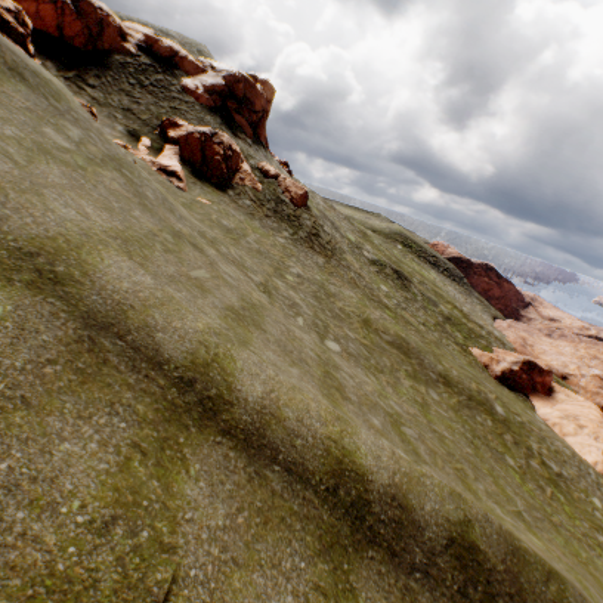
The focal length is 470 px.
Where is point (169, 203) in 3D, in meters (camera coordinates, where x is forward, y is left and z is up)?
(18.82, 5.21, 3.96)

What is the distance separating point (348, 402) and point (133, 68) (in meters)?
33.8

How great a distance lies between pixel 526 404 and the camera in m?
43.1

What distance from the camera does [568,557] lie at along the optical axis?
17.6m

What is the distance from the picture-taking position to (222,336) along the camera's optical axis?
33.2 feet

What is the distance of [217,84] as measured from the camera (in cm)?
3952

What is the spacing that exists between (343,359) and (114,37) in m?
32.1

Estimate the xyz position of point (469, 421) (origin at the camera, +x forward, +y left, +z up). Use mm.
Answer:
(26047, -9253, -6517)

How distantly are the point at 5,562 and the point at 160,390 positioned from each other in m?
3.24

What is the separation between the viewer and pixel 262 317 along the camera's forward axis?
15.2 metres

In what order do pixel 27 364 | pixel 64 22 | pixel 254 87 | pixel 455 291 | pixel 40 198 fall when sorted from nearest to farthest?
pixel 27 364
pixel 40 198
pixel 64 22
pixel 254 87
pixel 455 291

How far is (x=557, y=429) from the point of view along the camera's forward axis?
39.4m

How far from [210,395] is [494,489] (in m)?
15.4

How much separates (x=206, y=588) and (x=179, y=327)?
4657 mm

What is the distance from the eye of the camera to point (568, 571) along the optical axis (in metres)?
14.7

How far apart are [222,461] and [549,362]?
6624 centimetres

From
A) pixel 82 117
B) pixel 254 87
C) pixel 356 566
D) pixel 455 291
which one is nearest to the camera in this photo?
pixel 356 566

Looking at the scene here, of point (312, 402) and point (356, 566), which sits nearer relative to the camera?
point (356, 566)

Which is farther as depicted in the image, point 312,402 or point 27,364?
point 312,402

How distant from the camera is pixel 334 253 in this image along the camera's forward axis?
38.7 metres

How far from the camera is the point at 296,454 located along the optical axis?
8767 millimetres

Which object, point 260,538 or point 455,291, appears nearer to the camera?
point 260,538

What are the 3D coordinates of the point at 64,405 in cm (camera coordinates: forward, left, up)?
(624, 299, -130)
